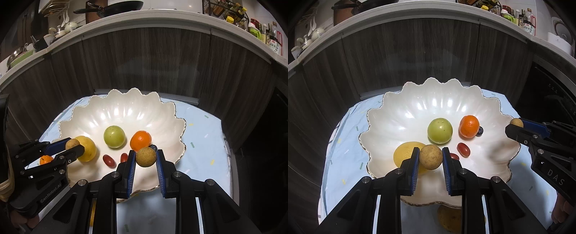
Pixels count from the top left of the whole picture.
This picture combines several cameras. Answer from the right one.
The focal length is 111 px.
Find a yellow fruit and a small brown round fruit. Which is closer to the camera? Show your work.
Yellow fruit: at (406, 153), depth ≈ 14.5 cm
Small brown round fruit: at (431, 157), depth ≈ 10.4 cm
Comparison: 10.4 < 14.5
Answer: small brown round fruit
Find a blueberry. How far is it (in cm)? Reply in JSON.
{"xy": [480, 130], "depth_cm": 21.7}
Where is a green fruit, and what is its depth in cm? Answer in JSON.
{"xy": [439, 130], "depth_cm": 19.1}
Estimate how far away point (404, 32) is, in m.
0.310
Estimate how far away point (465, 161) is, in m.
0.187
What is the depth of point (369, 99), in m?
0.333
